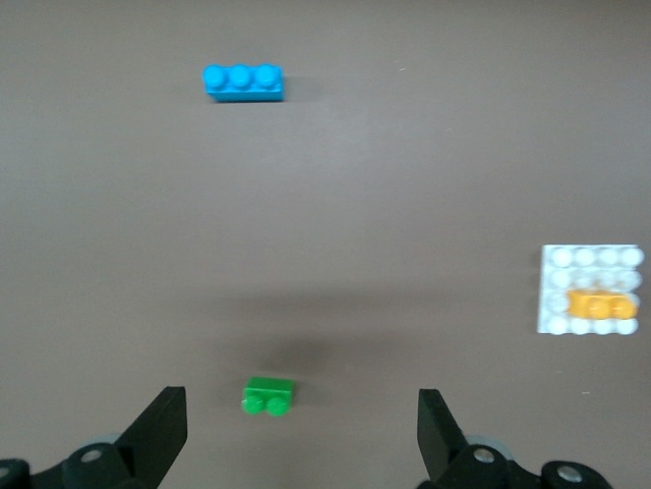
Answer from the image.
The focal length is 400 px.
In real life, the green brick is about 3 in long.
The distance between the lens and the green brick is 21 in.
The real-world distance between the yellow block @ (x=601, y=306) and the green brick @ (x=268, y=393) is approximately 18 in.
